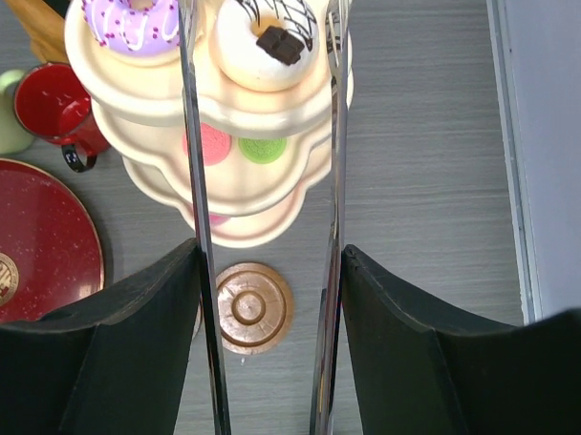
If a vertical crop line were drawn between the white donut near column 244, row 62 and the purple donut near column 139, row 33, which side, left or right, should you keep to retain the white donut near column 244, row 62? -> right
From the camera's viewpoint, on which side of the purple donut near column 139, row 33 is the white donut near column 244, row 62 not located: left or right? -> left
